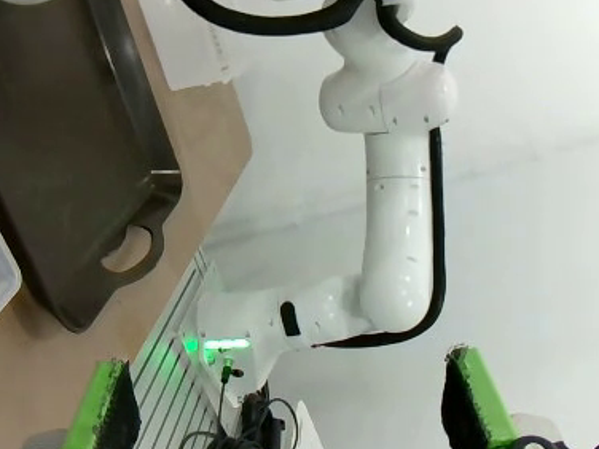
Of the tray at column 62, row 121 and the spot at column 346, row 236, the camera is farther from the spot at column 346, row 236.
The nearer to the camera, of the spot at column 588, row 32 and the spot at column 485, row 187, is the spot at column 588, row 32.
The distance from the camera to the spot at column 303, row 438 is 1.32m.
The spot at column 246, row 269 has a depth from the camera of 1.92m.
